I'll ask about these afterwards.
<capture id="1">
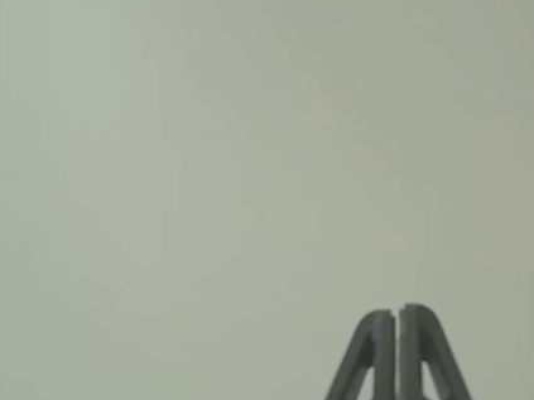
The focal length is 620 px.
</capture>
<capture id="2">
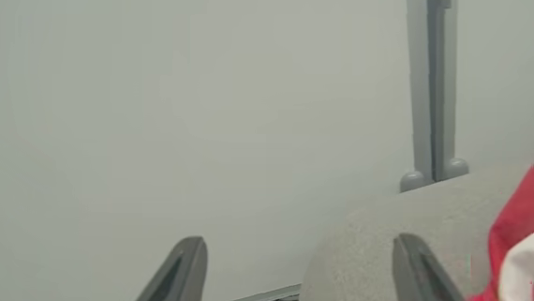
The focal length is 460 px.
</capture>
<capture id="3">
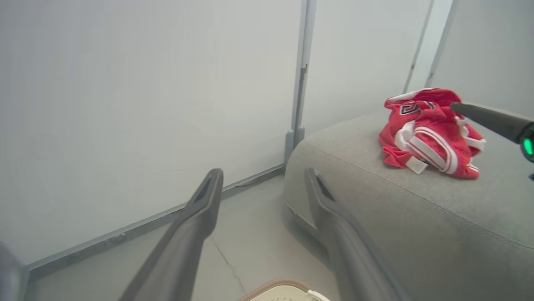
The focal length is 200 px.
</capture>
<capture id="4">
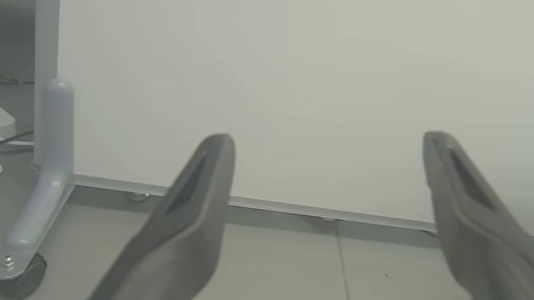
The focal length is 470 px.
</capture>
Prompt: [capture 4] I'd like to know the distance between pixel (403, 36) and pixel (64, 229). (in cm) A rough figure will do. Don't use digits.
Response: Sixty-one centimetres

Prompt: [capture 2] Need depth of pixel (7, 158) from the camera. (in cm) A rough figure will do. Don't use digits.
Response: Sixty-three centimetres

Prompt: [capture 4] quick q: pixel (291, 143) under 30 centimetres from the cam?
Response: No

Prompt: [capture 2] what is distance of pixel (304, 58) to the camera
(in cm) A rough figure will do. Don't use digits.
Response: Sixty-five centimetres

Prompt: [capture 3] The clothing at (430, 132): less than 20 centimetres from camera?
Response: No

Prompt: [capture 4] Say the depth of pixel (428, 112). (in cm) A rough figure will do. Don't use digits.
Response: Seventy-five centimetres

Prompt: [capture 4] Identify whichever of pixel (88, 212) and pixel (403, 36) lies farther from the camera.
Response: Pixel (88, 212)

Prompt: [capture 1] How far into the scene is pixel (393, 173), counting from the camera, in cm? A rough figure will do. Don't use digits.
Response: Seventy-three centimetres

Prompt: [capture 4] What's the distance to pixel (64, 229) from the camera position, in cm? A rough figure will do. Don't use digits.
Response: Eighty-one centimetres

